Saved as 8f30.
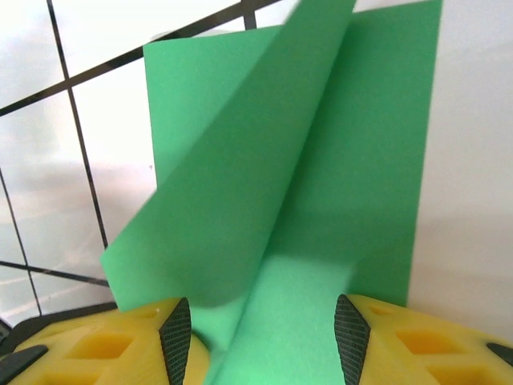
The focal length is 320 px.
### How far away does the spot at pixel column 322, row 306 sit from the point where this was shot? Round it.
10 centimetres from the camera.

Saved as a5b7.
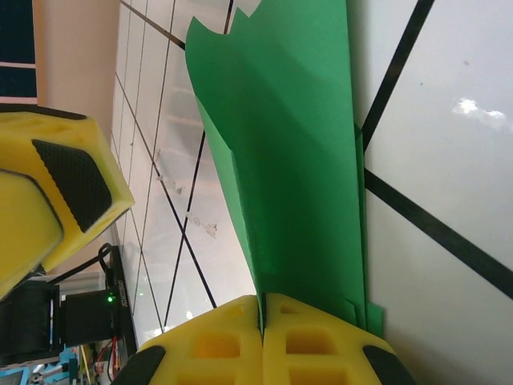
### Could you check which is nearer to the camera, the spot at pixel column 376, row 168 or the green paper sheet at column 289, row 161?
Going with the spot at pixel column 376, row 168.

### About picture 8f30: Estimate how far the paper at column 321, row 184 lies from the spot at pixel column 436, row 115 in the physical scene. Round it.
Looks like 3 centimetres.

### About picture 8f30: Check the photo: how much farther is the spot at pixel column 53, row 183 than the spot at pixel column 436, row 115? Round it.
By about 10 centimetres.

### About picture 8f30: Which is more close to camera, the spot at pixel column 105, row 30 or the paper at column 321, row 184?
The paper at column 321, row 184 is nearer the lens.

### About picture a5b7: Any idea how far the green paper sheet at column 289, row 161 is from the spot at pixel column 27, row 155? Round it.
Best guess: 7 centimetres.

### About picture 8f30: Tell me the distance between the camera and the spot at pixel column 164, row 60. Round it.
Maybe 11 centimetres.

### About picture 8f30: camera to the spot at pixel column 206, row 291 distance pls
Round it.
Roughly 10 centimetres from the viewpoint.

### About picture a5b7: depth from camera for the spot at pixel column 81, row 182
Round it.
Depth: 8 centimetres.

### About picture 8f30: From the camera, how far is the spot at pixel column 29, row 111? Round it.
The depth is 17 centimetres.

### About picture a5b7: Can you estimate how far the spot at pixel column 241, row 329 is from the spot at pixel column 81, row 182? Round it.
Looks like 6 centimetres.

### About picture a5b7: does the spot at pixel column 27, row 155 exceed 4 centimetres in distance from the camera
Yes

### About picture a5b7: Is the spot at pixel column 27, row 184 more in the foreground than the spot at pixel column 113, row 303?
Yes

